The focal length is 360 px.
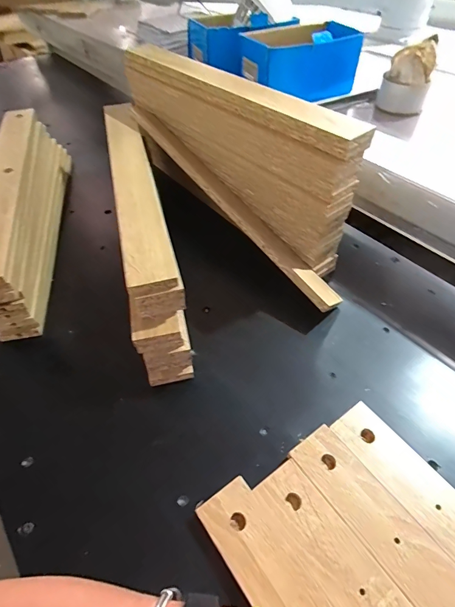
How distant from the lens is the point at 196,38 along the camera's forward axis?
745 mm

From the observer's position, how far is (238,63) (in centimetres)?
68.7

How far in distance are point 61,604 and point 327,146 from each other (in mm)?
486

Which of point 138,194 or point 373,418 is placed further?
point 138,194

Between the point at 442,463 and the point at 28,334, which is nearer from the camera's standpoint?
the point at 442,463

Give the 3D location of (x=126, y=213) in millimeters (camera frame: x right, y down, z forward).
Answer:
(-123, -111, 445)

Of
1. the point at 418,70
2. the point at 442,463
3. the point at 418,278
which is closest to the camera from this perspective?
the point at 442,463

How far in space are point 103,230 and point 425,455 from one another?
62.3 centimetres

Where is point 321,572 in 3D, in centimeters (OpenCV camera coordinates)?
(7.7, 22.0, 29.7)

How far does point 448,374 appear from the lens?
1.403ft

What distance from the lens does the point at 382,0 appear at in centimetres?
92.9

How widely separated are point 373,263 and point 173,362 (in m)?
0.351

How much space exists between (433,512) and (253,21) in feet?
2.651

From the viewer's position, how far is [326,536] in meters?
0.313

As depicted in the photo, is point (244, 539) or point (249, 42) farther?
point (249, 42)

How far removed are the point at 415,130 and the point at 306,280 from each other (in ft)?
1.243

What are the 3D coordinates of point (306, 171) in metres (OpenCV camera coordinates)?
(0.100, -0.168, 0.462)

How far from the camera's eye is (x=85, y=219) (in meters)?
0.671

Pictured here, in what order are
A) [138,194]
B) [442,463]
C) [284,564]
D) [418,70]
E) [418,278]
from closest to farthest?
[284,564]
[442,463]
[138,194]
[418,278]
[418,70]

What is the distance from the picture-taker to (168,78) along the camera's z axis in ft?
2.026

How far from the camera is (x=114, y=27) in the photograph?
166.7 centimetres

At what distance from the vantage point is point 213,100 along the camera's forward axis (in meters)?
0.537

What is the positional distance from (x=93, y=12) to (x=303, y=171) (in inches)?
59.24
